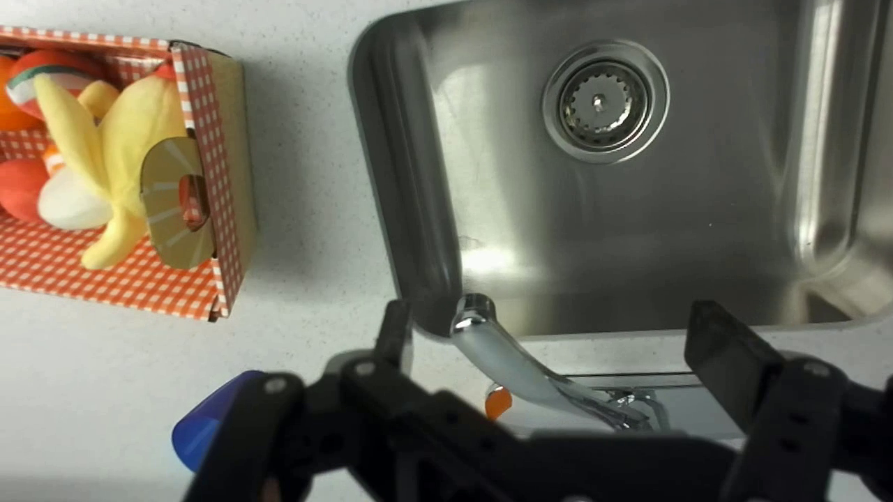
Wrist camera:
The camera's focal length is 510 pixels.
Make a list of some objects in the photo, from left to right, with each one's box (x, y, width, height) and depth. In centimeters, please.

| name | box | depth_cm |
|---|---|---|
| orange checkered box | [0, 26, 255, 294] | 38.8 |
| red plush toy | [0, 159, 49, 63] | 38.4 |
| orange plush toy | [0, 56, 41, 75] | 37.9 |
| yellow plush banana | [35, 75, 151, 194] | 29.5 |
| stainless steel sink | [351, 0, 542, 335] | 51.9 |
| silver metal faucet | [450, 294, 203, 136] | 26.8 |
| metal sink drain | [543, 42, 126, 122] | 49.9 |

